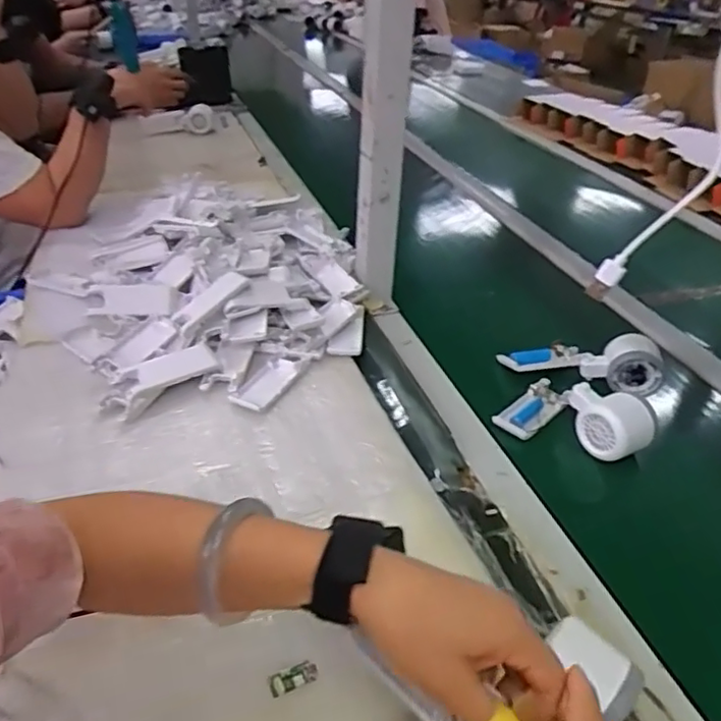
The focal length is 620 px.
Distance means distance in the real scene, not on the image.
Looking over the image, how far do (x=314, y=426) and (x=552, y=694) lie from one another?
1.085 ft

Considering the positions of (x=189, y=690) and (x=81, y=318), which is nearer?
(x=189, y=690)

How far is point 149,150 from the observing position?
1283 millimetres

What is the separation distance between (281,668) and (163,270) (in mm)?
511

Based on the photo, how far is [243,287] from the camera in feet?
2.311

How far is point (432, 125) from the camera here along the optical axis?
86.76 inches

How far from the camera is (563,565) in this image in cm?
49.5

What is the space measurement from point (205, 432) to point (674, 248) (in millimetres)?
943

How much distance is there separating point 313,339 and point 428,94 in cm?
171.6

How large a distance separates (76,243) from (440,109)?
5.179ft

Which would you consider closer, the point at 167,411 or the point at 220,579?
the point at 220,579

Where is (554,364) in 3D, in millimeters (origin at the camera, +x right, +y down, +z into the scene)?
(227, 4, 718)

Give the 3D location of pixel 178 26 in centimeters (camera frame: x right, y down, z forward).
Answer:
(-71.9, -131.9, 243.3)

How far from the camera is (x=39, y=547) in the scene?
0.324 metres

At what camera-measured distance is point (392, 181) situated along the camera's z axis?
28.65 inches

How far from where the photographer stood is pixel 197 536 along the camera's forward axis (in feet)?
1.190

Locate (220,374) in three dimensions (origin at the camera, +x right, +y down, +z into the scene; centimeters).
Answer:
(-14.7, 1.4, 64.5)

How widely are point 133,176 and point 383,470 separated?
2.964 ft

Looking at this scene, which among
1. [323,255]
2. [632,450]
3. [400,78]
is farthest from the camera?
[323,255]

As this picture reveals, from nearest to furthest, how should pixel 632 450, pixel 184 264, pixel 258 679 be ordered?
pixel 258 679 → pixel 632 450 → pixel 184 264

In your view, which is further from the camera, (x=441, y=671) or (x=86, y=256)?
(x=86, y=256)

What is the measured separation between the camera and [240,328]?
2.250ft

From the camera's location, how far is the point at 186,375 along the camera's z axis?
0.634 m
